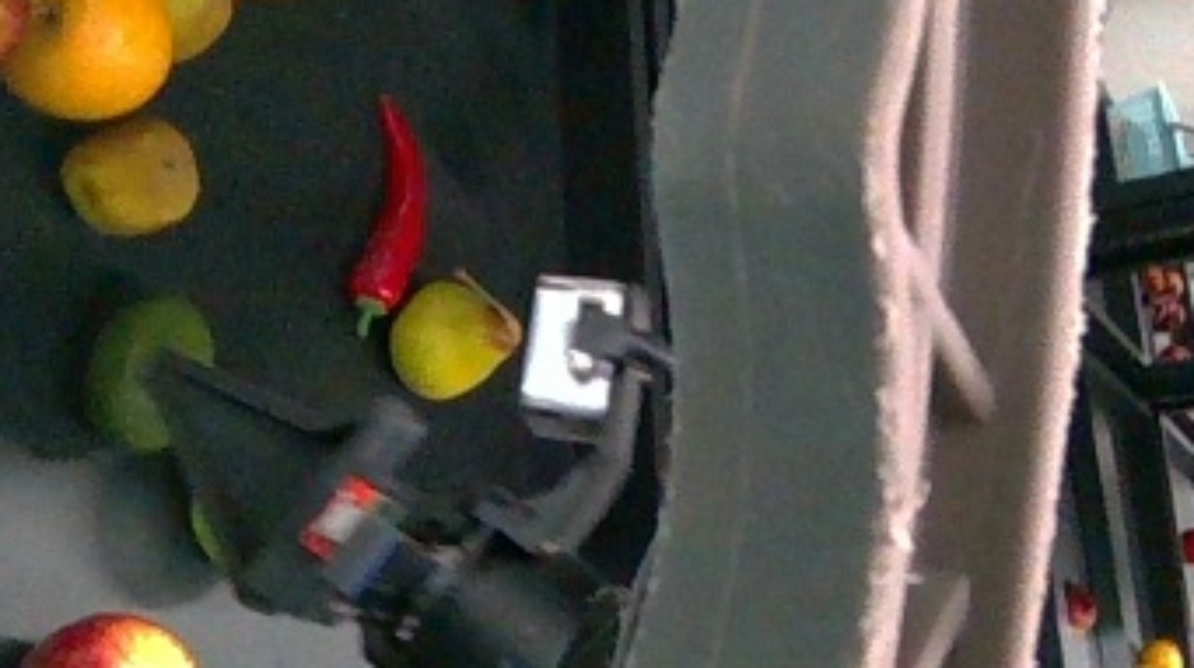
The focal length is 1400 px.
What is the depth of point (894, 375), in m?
0.06
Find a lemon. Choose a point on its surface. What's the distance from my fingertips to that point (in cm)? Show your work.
Where the fingertips would meet: at (698, 641), depth: about 10.2 cm
Lemon: at (131, 176), depth: about 63.8 cm
Forward = object depth - fingertip depth = 63.8 - 10.2 = 53.6 cm
Right of the fingertips: about -21.2 cm
Down from the fingertips: about -10.0 cm
Total distance = sqrt(forward^2 + right^2 + down^2) = sqrt(53.6^2 + (-21.2)^2 + (-10.0)^2) = 58.5 cm
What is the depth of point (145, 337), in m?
0.62
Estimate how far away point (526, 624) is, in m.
0.43
